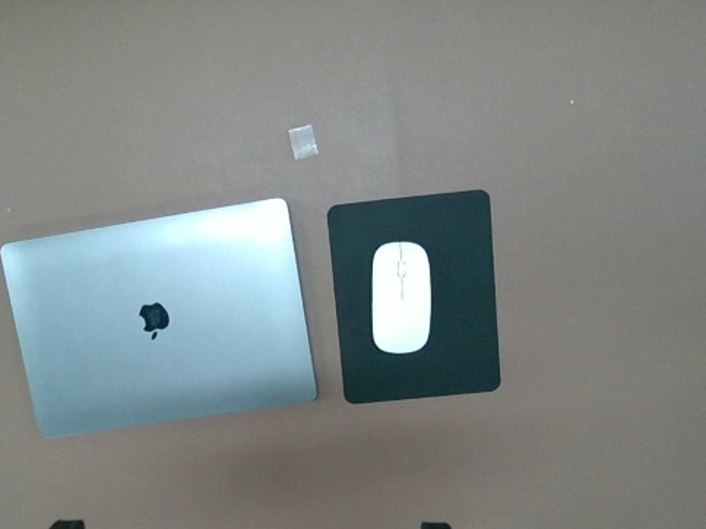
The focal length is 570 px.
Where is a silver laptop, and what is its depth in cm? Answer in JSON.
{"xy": [160, 319], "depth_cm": 58.3}
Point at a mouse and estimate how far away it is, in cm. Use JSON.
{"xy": [399, 263], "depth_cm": 57.6}
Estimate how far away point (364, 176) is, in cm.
56.8
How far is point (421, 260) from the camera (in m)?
0.574
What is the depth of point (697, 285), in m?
0.567
